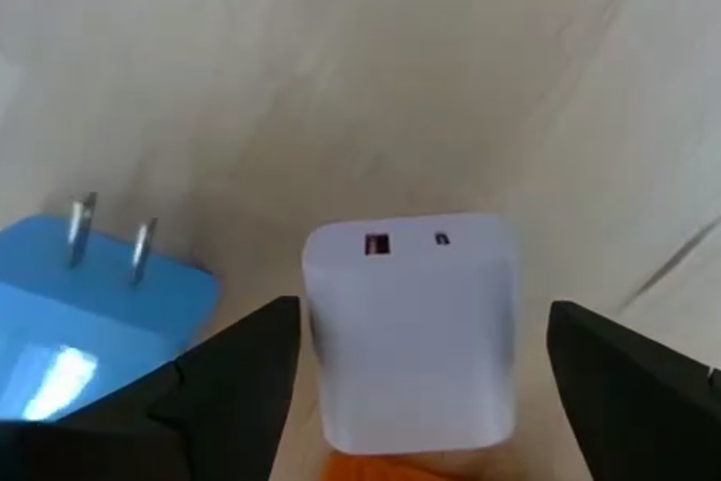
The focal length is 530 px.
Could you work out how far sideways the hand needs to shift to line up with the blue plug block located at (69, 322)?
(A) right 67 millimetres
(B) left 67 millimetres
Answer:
B
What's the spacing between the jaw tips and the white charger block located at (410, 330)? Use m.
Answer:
0.012 metres
